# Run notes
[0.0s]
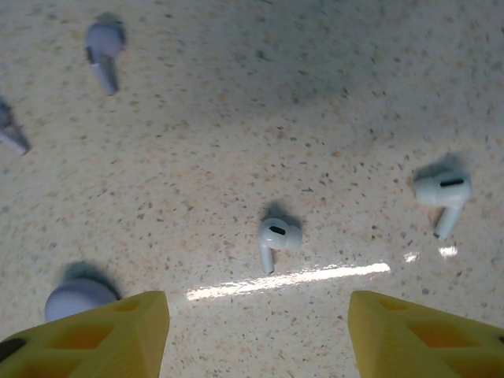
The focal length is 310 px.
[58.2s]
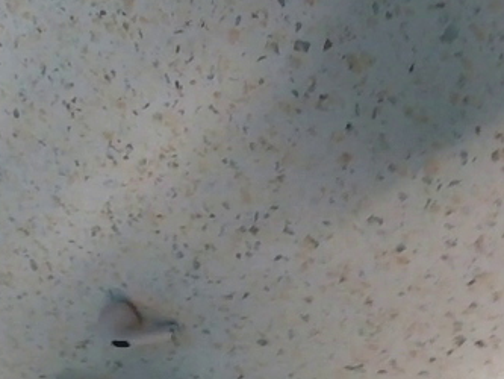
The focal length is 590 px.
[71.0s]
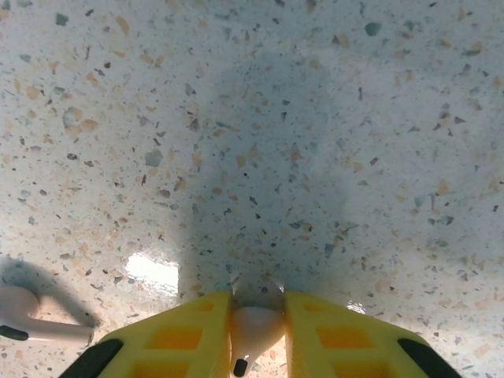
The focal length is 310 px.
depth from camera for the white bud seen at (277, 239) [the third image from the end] 15.1 cm.
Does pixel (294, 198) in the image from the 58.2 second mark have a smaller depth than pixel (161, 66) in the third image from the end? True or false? False.
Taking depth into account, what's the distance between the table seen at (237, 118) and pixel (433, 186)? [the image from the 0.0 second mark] 9.5 cm.
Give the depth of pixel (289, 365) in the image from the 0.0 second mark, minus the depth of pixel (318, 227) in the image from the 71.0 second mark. 10.1 cm.
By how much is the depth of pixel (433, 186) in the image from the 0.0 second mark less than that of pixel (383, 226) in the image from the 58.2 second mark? 3.2 cm.
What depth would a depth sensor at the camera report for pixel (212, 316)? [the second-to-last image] 21.0 cm.
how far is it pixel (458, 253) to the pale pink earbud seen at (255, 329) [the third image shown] 6.1 cm.
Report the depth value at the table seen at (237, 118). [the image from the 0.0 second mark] 15.3 cm.
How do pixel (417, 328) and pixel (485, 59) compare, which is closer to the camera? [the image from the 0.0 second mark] Pixel (417, 328).
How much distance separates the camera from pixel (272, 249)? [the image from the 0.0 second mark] 16.9 cm.
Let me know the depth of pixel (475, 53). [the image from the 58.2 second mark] 14.1 cm.
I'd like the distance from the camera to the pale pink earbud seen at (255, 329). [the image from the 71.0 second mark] 8.5 cm.
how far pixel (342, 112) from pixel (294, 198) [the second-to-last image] 3.0 cm.
